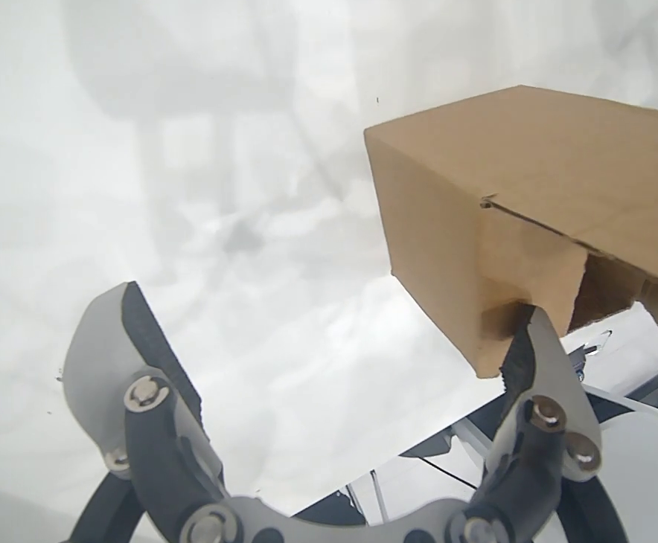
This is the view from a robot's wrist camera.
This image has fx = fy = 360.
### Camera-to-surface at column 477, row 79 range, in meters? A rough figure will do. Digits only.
0.15

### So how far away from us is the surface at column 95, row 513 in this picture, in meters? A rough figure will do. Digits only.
0.07

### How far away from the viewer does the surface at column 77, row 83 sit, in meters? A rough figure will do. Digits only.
0.12

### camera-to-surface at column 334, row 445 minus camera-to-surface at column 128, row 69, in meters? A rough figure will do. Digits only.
0.15

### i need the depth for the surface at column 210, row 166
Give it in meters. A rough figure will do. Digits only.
0.14

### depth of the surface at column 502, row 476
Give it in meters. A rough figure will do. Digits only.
0.07

